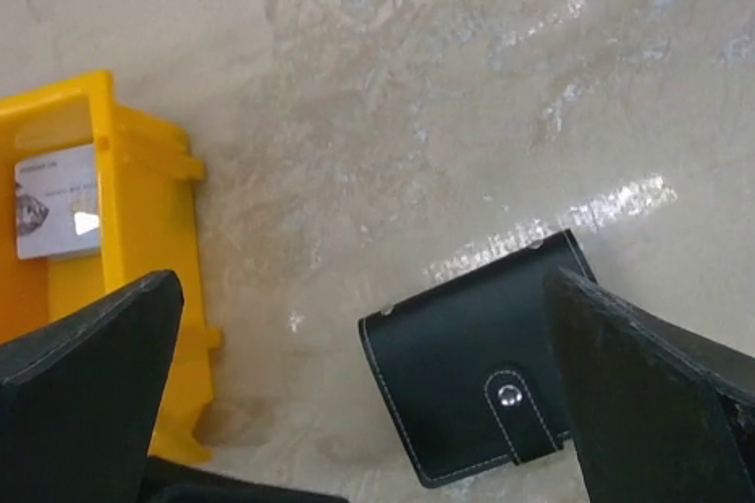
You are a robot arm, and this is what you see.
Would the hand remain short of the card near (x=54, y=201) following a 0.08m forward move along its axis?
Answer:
yes
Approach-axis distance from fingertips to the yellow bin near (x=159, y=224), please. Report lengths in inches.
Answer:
4.2in more.
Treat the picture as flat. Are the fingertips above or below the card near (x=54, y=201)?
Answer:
In the picture, the fingertips are below the card near (x=54, y=201).
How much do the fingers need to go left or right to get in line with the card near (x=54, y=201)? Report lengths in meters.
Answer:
Something like 0.164m left.
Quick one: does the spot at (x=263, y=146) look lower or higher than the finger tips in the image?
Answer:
The spot at (x=263, y=146) is higher in the image.
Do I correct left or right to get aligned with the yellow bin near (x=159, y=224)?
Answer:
The yellow bin near (x=159, y=224)? left.
